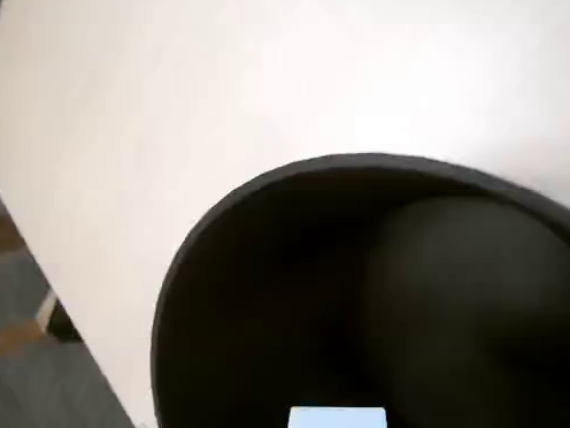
Of the pair the point at (357,144) and the point at (506,1), the one farther out is the point at (357,144).
Seen from the camera, the point at (224,66) lies at a depth of 21 centimetres.
In camera coordinates, the point at (529,50) has a depth of 14 centimetres.
Measured in 3D, the distance from the point at (291,56) to the point at (224,66) is 4 centimetres.
Of the two, the point at (501,121) and the point at (291,56), the one nearest the camera is the point at (501,121).
The estimated depth of the point at (457,55) from the camera is 15 centimetres.
The direct distance between the point at (529,50) and the point at (457,55) works out to 2 centimetres.
